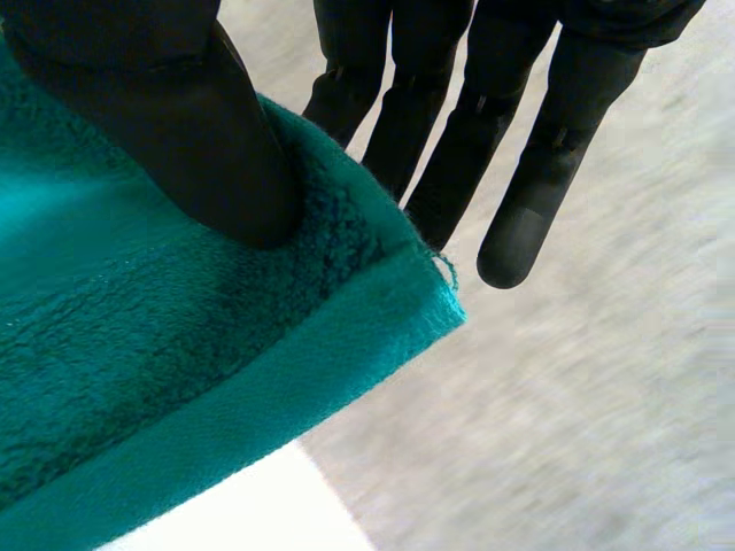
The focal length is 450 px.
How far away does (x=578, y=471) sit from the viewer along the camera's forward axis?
0.518 meters

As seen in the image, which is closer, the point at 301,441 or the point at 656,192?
the point at 656,192

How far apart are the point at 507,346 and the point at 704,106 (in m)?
0.327

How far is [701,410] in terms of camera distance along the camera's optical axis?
486mm

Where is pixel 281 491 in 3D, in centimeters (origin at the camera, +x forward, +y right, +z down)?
(51.5, -9.3, 25.2)

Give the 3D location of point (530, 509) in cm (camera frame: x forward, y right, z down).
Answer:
(53.2, 19.7, 28.2)

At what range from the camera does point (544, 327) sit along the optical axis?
518mm

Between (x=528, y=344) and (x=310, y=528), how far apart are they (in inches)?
12.92

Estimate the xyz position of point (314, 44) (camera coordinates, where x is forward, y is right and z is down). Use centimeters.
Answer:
(56.6, -6.2, -28.6)

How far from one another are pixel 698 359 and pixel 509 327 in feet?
0.655

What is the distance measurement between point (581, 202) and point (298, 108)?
359mm

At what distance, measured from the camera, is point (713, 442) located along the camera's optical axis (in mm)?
484

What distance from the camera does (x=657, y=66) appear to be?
47.6cm

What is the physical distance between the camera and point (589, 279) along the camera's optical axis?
505 millimetres

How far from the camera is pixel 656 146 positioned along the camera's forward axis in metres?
0.482

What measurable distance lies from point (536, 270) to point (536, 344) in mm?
86

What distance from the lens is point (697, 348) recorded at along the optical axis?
48.4 cm

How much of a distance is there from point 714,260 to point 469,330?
0.878 ft

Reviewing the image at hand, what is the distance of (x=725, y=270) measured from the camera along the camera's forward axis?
473mm
